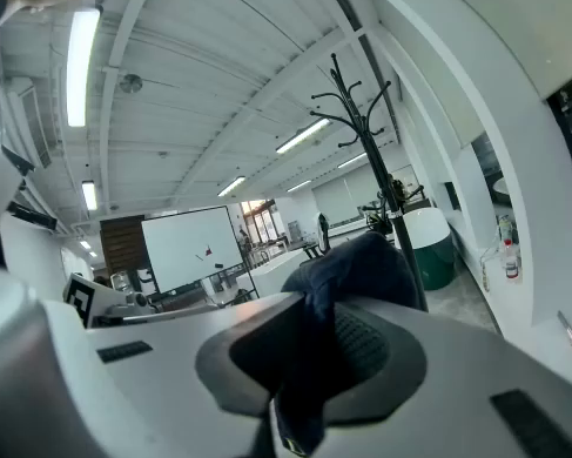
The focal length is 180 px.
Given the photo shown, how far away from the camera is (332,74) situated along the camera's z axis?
68.1 centimetres

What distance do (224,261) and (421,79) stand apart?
3049 millimetres

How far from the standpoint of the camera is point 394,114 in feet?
9.85

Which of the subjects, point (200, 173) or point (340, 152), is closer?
point (200, 173)

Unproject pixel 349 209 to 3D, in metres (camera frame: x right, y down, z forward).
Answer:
(1.743, -0.518, 4.648)

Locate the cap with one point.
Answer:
(358, 268)

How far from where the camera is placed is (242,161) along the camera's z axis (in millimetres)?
3916

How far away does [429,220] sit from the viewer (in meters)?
1.79

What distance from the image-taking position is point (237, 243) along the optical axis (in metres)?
2.73

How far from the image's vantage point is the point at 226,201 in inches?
179.40

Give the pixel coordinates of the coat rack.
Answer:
(372, 146)

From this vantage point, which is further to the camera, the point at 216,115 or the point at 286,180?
the point at 286,180

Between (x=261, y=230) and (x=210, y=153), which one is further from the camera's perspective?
(x=261, y=230)

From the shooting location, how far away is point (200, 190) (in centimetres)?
436.6

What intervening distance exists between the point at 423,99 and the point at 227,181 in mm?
4344

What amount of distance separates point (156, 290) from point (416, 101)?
132.74 inches

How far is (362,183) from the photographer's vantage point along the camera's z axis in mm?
4311

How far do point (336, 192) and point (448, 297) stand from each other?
3906mm

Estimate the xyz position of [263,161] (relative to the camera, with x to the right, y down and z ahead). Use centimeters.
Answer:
(-57.1, -162.8, 412.8)
